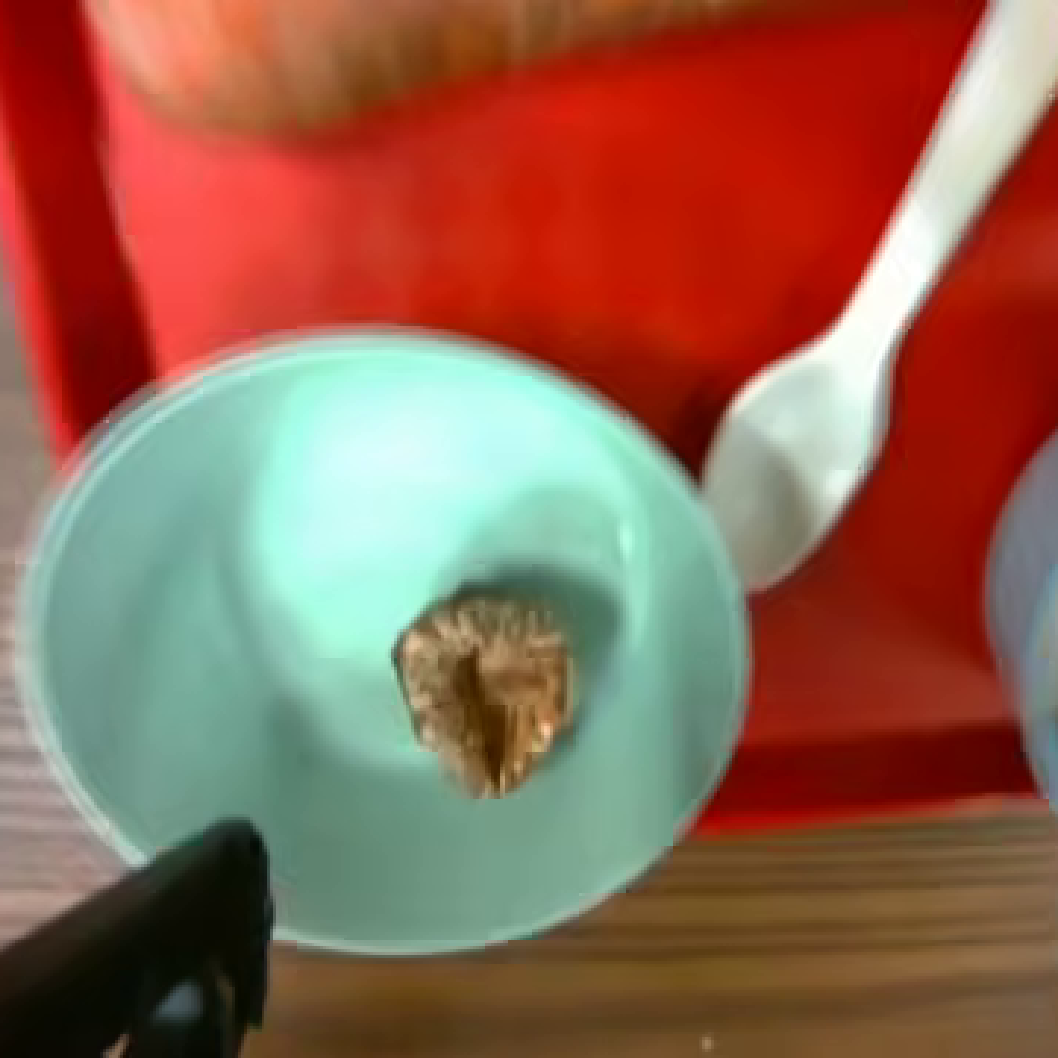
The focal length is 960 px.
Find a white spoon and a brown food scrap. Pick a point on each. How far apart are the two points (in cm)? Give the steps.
White spoon: pixel (806, 415), depth ≈ 19.4 cm
Brown food scrap: pixel (480, 656), depth ≈ 18.7 cm
Difference across the image ≈ 8.1 cm
Depth difference = 19.4 - 18.7 = 0.7 cm
Distance = √(difference across the image² + depth difference²) = √(8.1² + 0.7²) = 8.1 cm
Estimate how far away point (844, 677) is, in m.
0.229
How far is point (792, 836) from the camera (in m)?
0.250
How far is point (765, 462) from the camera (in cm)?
19.7
